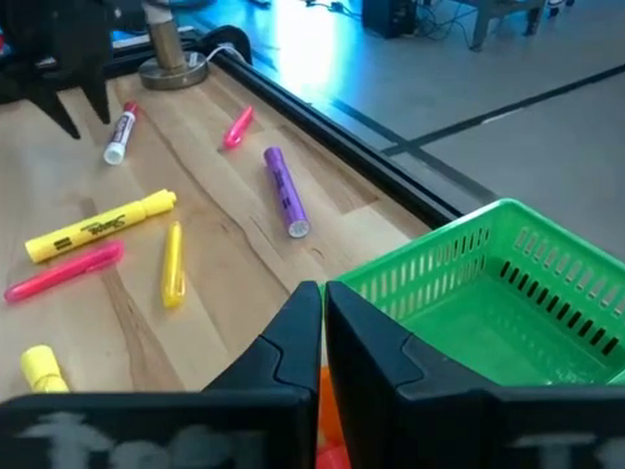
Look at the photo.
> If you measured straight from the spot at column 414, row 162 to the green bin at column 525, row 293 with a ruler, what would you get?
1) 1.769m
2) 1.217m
1
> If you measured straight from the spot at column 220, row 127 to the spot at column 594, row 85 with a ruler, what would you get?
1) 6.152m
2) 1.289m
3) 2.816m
3
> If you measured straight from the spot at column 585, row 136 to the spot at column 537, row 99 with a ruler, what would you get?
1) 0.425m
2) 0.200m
1
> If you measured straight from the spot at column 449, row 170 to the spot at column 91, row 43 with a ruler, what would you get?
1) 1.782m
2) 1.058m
1
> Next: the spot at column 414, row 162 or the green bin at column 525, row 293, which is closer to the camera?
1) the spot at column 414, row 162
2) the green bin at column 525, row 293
2
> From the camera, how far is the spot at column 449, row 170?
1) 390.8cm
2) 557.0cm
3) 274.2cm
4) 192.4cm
4
